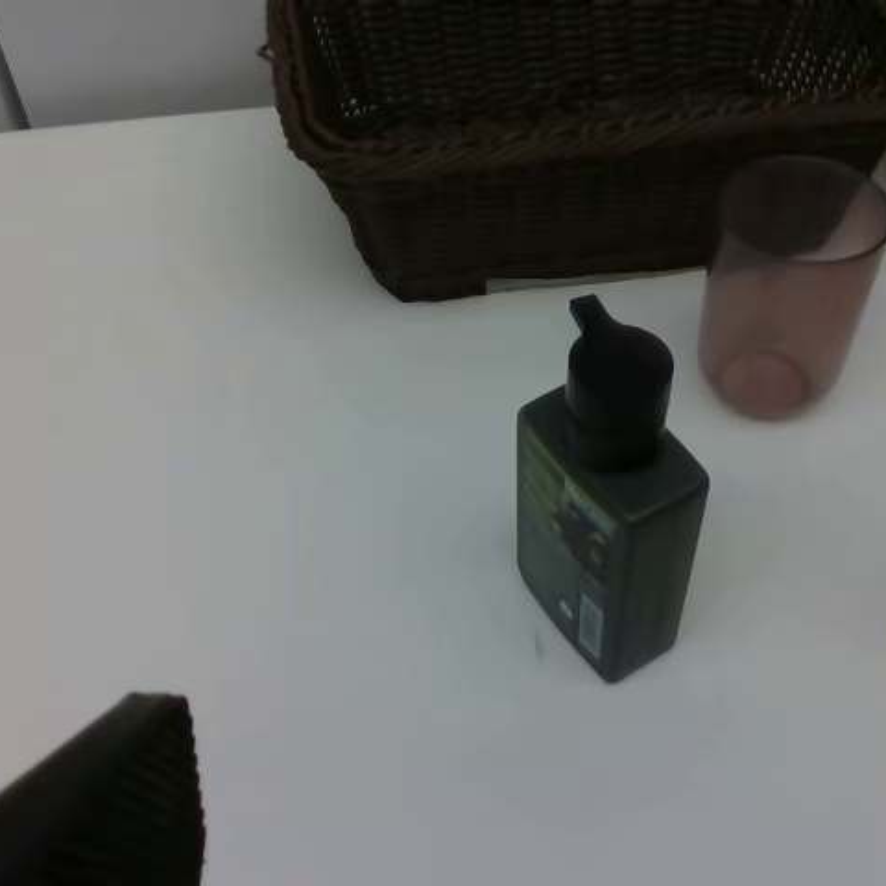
Operator: If the dark brown basket at <632, 203> stays put, which way does the translucent pink cup go to reach it, right or left?
Robot: Left.
Operator: As seen in the frame, should the translucent pink cup be carried up or down to reach the black pump bottle?
Robot: Down.
Operator: So in this shot, is the translucent pink cup right or left of the black pump bottle?
Robot: Right.
